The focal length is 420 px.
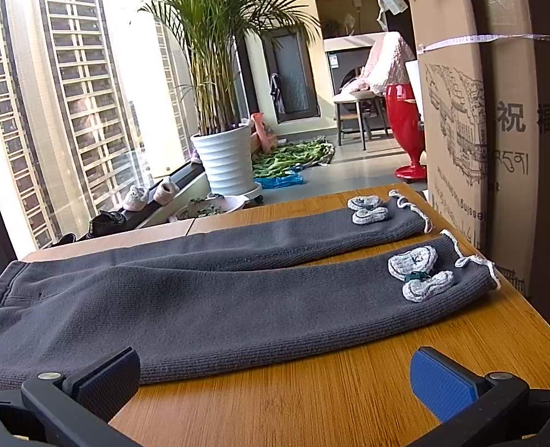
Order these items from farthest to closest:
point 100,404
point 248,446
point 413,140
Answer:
point 413,140
point 248,446
point 100,404

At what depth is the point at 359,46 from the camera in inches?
137.42

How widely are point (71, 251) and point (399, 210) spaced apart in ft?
1.29

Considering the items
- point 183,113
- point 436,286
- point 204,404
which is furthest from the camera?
point 183,113

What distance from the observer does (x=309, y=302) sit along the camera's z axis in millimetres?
266

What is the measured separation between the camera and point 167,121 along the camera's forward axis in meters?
2.67

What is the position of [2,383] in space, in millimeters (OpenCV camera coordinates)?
(-187, 105, 225)

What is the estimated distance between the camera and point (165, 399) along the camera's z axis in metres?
0.21

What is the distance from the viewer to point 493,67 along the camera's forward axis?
0.49 m

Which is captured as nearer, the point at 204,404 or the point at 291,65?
the point at 204,404

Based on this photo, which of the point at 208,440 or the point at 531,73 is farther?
the point at 531,73

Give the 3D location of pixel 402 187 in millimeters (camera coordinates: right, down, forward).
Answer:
(147, -43, 467)

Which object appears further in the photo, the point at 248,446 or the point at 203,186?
the point at 203,186

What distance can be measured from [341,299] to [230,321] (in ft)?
0.24

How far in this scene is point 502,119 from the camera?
50.9cm

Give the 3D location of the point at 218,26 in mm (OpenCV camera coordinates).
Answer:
(-281, -991, 1918)

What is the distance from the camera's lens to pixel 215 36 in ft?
6.35

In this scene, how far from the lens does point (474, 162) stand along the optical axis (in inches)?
21.46

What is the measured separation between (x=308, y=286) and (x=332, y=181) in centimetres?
217.2

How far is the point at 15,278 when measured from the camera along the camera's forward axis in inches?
14.58

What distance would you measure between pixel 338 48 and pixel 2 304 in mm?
3761

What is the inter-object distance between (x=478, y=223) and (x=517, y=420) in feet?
1.83

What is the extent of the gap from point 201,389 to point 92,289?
138 mm
